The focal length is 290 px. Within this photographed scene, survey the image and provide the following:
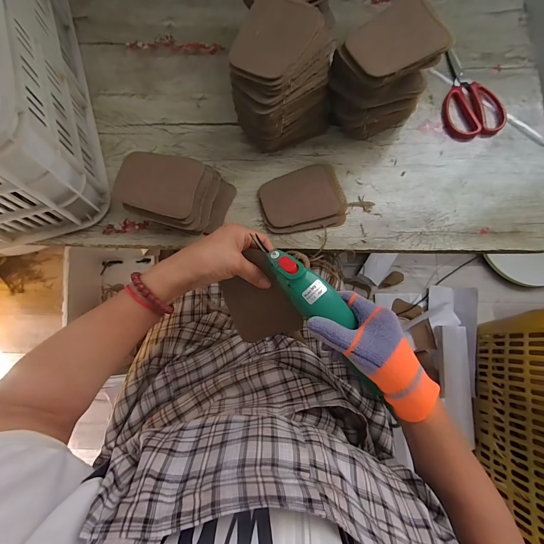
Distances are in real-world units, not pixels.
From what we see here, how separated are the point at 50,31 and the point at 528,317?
1114mm

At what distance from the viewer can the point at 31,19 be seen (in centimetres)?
40.4

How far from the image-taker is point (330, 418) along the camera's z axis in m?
0.325

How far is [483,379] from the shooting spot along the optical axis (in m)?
0.840

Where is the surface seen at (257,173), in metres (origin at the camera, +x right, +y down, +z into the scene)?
(-0.025, -0.162, 0.493)

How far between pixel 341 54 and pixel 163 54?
1.114 feet

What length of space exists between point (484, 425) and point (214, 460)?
924 millimetres

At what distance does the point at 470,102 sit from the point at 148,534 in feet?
2.333

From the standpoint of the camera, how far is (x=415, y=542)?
8.09 inches

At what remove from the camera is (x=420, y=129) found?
0.516 m

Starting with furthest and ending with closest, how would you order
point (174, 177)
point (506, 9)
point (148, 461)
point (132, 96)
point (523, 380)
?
point (523, 380) → point (506, 9) → point (132, 96) → point (174, 177) → point (148, 461)

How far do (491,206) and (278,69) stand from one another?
0.393 m

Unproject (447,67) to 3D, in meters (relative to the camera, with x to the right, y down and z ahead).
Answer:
(0.315, -0.366, 0.541)

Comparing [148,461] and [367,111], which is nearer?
[148,461]

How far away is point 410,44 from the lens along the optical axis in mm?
387

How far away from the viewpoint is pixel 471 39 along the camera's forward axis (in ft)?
1.864

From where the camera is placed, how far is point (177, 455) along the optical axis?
21.8 cm

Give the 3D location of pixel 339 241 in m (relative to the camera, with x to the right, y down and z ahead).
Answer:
(0.106, -0.047, 0.464)

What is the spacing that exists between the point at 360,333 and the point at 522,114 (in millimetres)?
540

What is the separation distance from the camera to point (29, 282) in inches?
40.68

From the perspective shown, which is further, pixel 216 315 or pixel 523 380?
pixel 523 380

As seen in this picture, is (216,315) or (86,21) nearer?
(216,315)

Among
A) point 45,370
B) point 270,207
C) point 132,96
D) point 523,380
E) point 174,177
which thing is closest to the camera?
point 45,370
